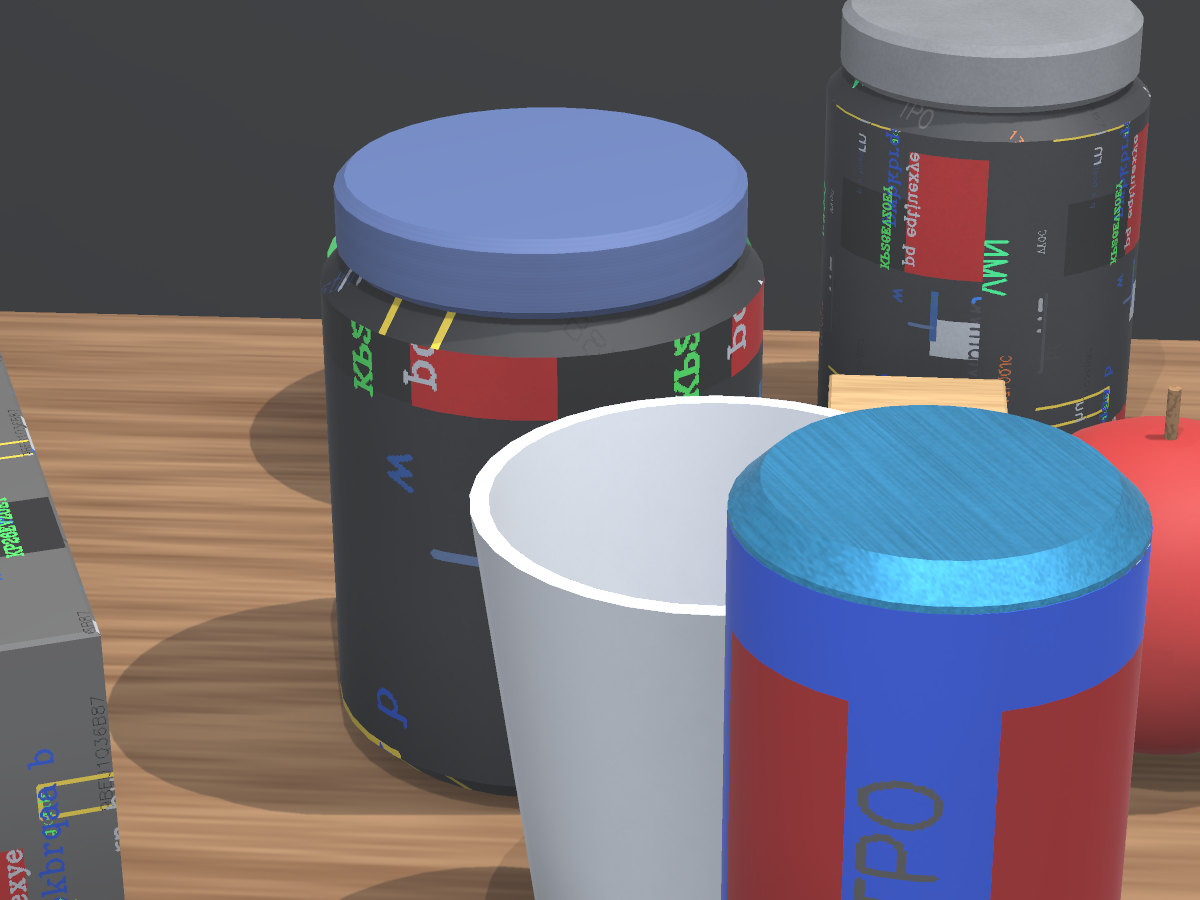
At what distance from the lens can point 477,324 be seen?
496mm

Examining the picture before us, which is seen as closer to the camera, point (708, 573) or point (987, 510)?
point (987, 510)

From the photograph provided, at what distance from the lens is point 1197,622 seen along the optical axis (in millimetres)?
515

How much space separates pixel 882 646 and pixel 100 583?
0.32m

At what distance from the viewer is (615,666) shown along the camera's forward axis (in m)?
0.42

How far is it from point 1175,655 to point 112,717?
0.685 ft

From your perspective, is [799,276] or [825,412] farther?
[799,276]

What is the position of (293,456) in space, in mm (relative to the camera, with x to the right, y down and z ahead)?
(-73, 2, 676)

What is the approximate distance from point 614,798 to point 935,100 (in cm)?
23.7

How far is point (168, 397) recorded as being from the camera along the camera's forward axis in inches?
27.88

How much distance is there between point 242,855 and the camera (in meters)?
0.52

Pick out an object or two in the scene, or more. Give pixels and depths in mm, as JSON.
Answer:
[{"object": "jar", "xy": [986, 199], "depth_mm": 619}]

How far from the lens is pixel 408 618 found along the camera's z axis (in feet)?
1.72

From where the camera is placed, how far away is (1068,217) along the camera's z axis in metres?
0.62

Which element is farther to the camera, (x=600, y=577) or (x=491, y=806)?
(x=491, y=806)

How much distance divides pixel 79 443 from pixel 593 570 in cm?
24.2

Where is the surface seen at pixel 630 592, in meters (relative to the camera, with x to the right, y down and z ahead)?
(0.005, 0.024, 0.482)

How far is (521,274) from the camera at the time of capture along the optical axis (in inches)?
19.29
